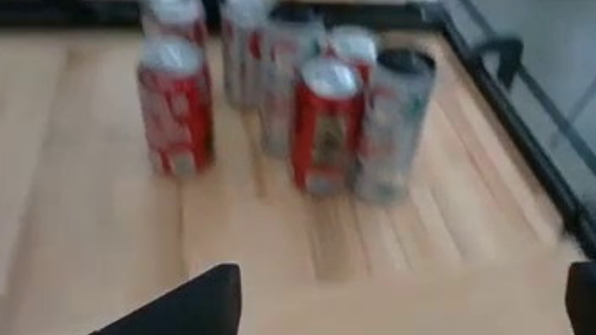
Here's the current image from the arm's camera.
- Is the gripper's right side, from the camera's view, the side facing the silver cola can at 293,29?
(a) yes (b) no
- b
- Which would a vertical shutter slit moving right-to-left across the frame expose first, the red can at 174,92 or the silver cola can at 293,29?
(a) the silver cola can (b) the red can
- a
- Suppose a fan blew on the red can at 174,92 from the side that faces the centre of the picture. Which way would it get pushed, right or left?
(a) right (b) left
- b
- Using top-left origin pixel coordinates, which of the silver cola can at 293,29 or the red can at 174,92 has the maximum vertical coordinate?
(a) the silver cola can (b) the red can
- b
